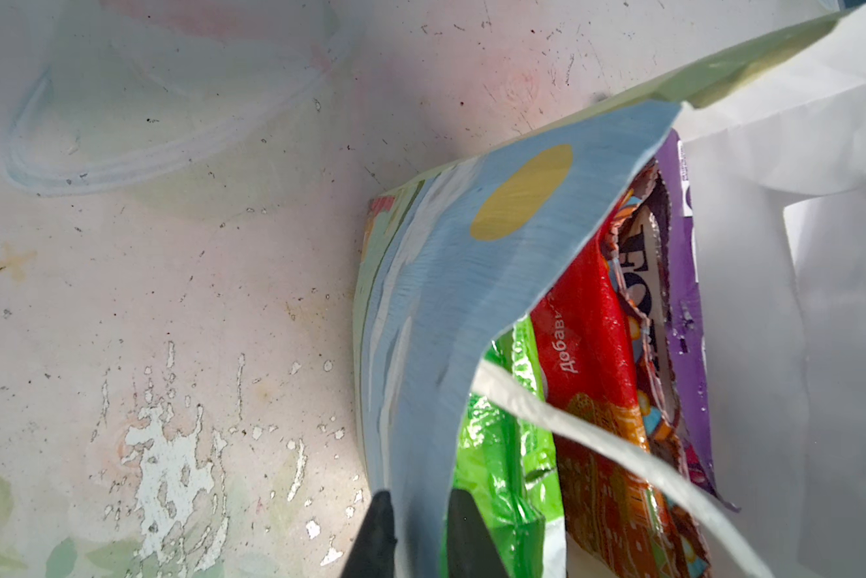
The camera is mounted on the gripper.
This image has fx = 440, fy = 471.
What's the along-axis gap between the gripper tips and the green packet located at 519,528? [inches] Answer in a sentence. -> Along the gripper's pointing direction, the green packet located at 519,528 lies ahead of the fingertips by 1.2 inches.
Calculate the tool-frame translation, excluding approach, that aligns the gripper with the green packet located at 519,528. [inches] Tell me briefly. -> It's 1.3 inches right and 2.3 inches down.
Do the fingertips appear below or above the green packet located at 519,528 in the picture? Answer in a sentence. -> The fingertips appear above the green packet located at 519,528 in the picture.
